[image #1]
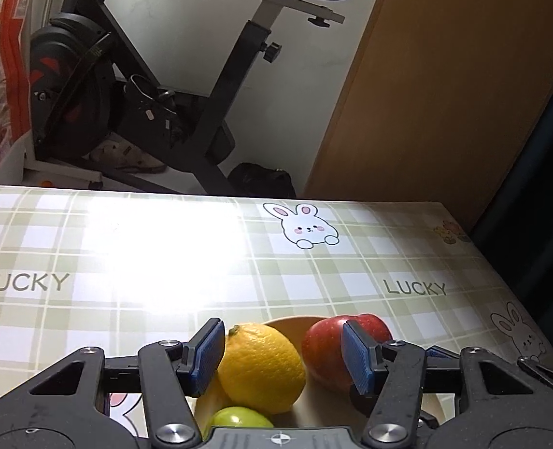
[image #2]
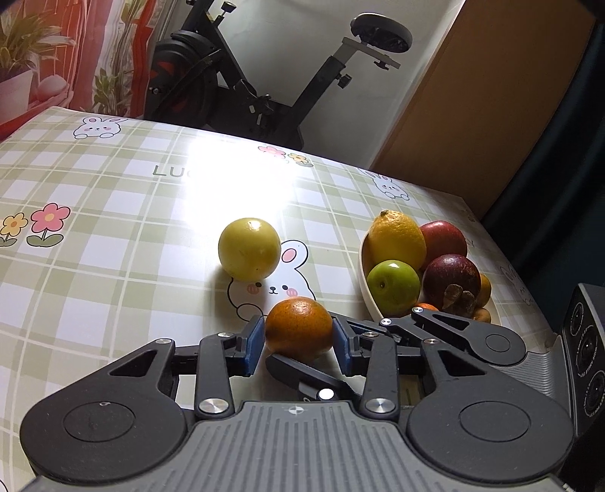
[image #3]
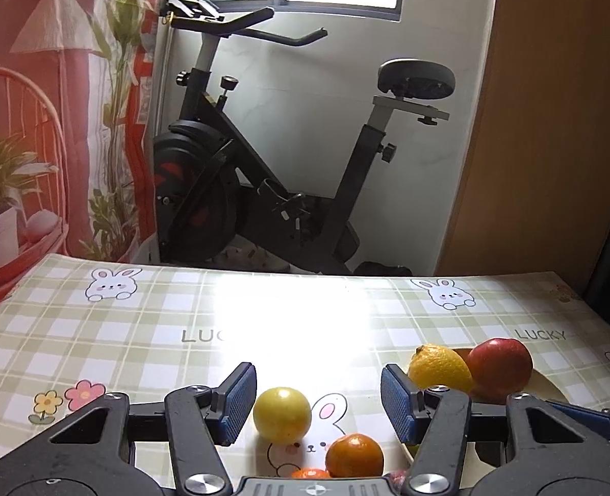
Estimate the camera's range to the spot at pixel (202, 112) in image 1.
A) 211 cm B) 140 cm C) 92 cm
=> C
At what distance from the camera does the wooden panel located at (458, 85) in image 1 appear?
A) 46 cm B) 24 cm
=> A
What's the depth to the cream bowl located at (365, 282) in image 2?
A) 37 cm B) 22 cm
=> B
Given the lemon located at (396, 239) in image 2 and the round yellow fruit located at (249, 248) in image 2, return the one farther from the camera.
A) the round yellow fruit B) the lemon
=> B
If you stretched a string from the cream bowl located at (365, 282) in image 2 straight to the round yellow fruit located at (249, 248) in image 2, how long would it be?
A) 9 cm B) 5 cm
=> A
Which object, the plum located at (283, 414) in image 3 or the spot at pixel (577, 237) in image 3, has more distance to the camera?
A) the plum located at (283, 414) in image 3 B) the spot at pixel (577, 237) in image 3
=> B
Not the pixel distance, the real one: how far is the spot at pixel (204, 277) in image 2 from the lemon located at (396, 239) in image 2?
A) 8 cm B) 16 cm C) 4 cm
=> B
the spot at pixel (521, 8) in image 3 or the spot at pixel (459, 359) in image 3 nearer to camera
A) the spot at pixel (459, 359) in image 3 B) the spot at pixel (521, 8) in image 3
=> A
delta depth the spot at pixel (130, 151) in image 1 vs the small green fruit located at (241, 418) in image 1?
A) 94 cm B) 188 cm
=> A
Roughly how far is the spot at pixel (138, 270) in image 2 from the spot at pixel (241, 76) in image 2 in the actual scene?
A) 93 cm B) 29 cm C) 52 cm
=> A
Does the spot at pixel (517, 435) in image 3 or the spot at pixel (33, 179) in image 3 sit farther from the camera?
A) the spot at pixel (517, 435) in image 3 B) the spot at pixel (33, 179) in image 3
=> B
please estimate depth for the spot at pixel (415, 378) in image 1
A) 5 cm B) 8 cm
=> B
